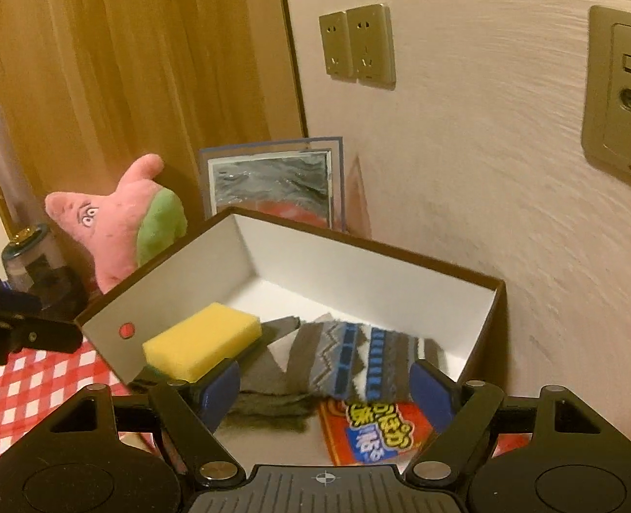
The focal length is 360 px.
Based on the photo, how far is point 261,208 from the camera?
500mm

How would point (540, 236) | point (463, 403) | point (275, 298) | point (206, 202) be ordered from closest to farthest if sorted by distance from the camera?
point (463, 403), point (540, 236), point (275, 298), point (206, 202)

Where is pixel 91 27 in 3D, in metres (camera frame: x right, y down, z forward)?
(-0.345, -0.358, 0.398)

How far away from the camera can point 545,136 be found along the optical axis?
18.3 cm

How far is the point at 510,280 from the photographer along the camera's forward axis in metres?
0.259

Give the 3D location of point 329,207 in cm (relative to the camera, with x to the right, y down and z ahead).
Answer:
(1.9, -6.3, 47.1)

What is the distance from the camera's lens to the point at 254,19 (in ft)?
1.623

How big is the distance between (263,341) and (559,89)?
34.8cm

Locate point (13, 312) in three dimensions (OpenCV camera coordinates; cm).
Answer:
(-21.7, 3.6, 19.2)

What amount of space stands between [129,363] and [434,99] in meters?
0.424

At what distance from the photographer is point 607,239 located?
0.517 ft

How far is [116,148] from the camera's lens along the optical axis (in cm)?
51.7

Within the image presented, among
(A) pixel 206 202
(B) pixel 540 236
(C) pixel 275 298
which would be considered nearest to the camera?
(B) pixel 540 236

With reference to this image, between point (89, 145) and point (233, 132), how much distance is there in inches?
9.75

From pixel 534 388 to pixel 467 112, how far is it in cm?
23.0

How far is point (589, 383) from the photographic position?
0.188m

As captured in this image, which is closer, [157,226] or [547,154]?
[547,154]

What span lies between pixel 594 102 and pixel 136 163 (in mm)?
585

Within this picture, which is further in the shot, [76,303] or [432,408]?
[76,303]

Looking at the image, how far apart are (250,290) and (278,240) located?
101 millimetres

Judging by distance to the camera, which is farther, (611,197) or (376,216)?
(376,216)

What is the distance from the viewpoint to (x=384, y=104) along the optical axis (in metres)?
0.360

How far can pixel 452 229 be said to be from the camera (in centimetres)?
32.0
